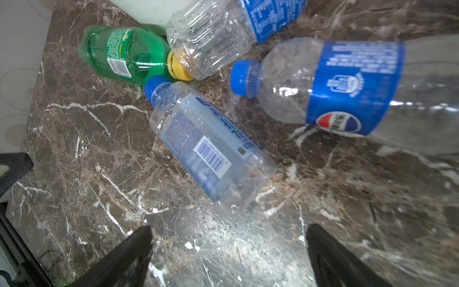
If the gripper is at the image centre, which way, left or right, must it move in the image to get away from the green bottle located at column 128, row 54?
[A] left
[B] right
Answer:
[B]
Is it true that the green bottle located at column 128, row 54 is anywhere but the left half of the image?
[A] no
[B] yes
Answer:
[A]
